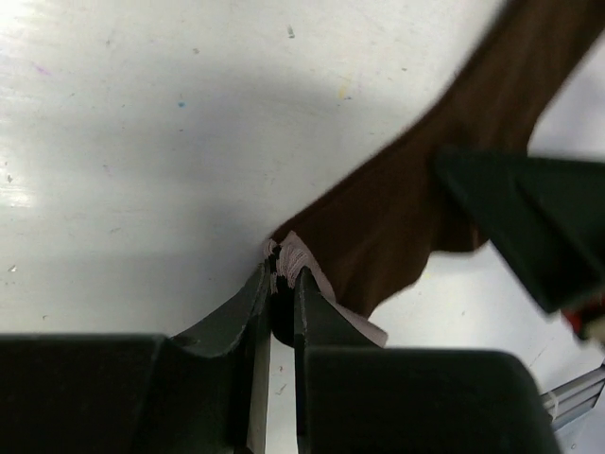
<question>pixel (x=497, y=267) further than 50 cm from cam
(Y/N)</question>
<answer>N</answer>
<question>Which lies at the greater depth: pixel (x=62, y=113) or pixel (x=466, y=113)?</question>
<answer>pixel (x=466, y=113)</answer>
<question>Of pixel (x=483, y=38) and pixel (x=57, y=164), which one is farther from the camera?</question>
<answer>pixel (x=483, y=38)</answer>
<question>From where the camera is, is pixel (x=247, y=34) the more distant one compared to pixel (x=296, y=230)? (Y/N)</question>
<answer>N</answer>
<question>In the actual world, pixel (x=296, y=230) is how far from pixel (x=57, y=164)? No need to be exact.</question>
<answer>9 cm</answer>
